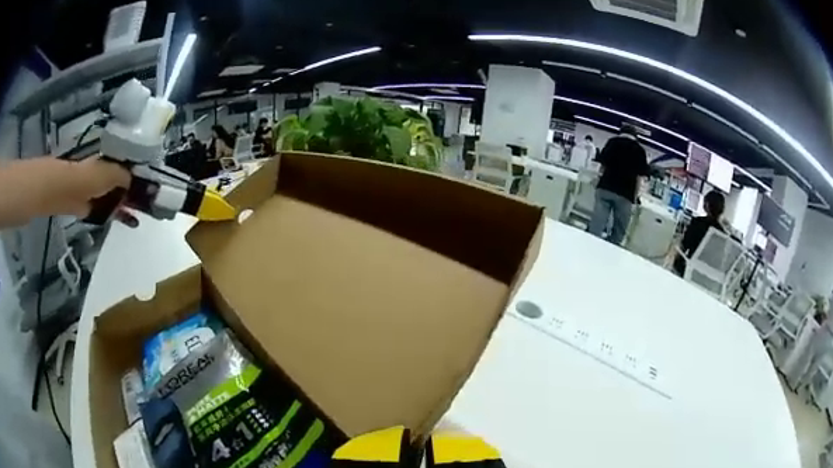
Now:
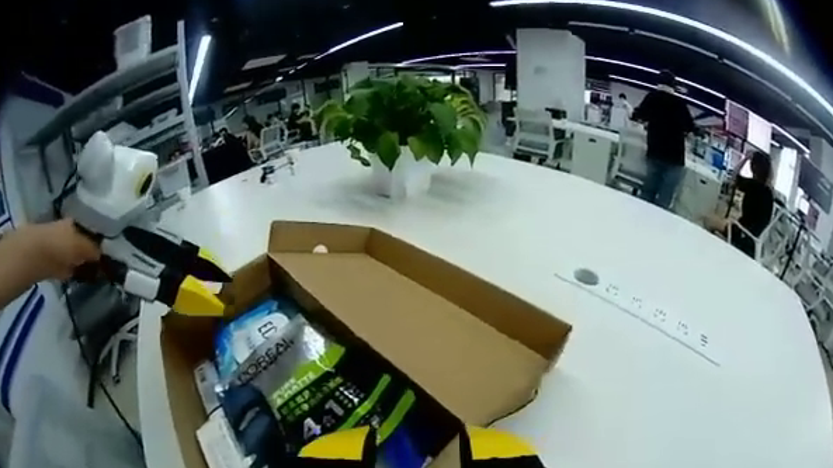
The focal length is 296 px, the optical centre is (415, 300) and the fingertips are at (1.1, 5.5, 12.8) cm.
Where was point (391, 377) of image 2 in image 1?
[301, 404]
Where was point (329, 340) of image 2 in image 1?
[247, 360]
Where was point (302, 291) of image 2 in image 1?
[227, 307]
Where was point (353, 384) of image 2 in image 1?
[264, 408]
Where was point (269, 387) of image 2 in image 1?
[185, 403]
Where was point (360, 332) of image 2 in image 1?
[273, 354]
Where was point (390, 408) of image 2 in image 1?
[299, 437]
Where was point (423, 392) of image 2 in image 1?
[330, 423]
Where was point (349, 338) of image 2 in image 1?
[263, 359]
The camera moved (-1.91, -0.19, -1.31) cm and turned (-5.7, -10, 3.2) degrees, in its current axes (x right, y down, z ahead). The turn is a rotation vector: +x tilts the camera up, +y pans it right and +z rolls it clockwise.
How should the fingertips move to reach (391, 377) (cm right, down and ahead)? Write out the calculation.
In image 1: (301, 404)
Lens distortion: too large to triangulate
Depth ≈ 18.5 cm
Right of the camera ≈ -1.6 cm
Down from the camera ≈ 5.0 cm
From the fingertips = (right, down, depth) − fingertips = (-1.6, 5.0, 18.5) − (1.1, 5.5, 12.8) = (-2.7, -0.5, 5.7) cm
If I closed now, would that point be between the fingertips? no
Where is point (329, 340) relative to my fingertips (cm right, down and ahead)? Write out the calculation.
In image 1: (247, 360)
Lens distortion: too large to triangulate
Depth ≈ 23.4 cm
Right of the camera ≈ -7.0 cm
Down from the camera ≈ 3.3 cm
From the fingertips = (right, down, depth) − fingertips = (-7.0, 3.3, 23.4) − (1.1, 5.5, 12.8) = (-8.1, -2.2, 10.6) cm
If I closed now, would that point be between the fingertips? no
